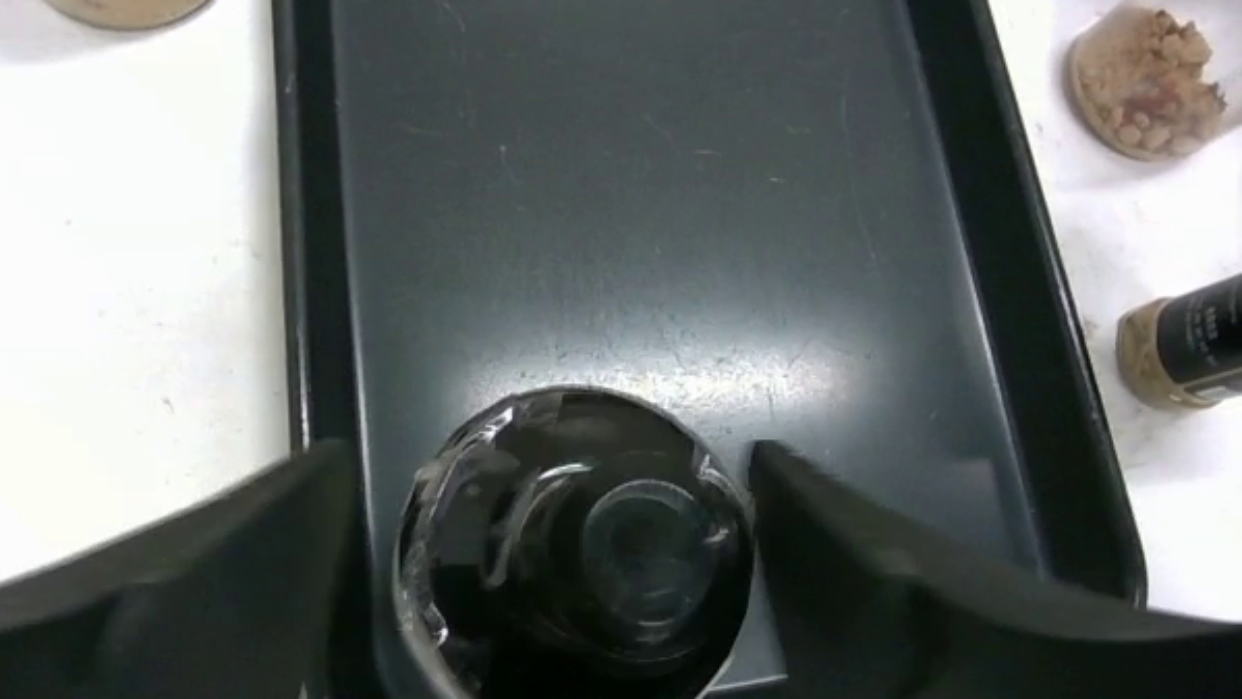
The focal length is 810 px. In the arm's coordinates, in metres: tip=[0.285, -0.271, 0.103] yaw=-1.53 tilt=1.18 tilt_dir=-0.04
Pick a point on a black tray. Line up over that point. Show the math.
Black tray: at (662, 131)
Where the gripper would land: (545, 460)
Offset right in the image ~ 0.053 m
Offset up in the image ~ 0.130 m
Image right, in the arm's axes = (cos(yaw), sin(yaw)) = (cos(-1.53), sin(-1.53)) = (0.041, -0.999)
Image up, in the arm's axes = (-sin(yaw), cos(yaw)) = (0.999, 0.041)
Move = offset right * image right + offset up * image up = 0.053 * (0.041, -0.999) + 0.130 * (0.999, 0.041) = (0.132, -0.048) m
Target = tip + move = (0.285, -0.271) + (0.132, -0.048) = (0.417, -0.319) m
Distance to move = sqrt(0.132**2 + (-0.048)**2) = 0.140 m
Already lined up (within 0.02 m)? 0.140 >= 0.02, so no
